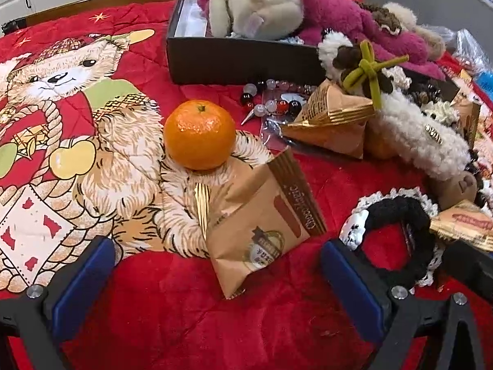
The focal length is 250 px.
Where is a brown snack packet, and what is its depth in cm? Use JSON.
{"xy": [262, 214], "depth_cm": 8.8}
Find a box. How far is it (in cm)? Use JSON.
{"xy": [198, 59], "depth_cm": 16.8}
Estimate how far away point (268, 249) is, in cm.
9.1
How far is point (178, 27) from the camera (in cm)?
21.2
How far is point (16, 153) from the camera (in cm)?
13.4
